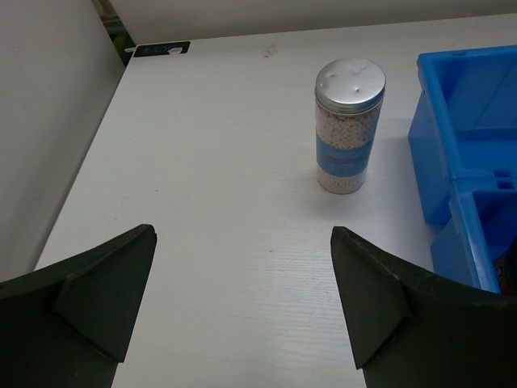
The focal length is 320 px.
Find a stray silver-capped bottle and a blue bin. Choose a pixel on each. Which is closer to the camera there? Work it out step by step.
Stray silver-capped bottle: pixel (350, 85), depth ≈ 26.8 cm
Blue bin: pixel (464, 127), depth ≈ 38.6 cm
Compare the depths: 26.8 < 38.6
Closer to the camera: stray silver-capped bottle
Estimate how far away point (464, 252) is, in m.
0.24
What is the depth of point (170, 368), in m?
0.32
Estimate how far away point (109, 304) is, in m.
0.11
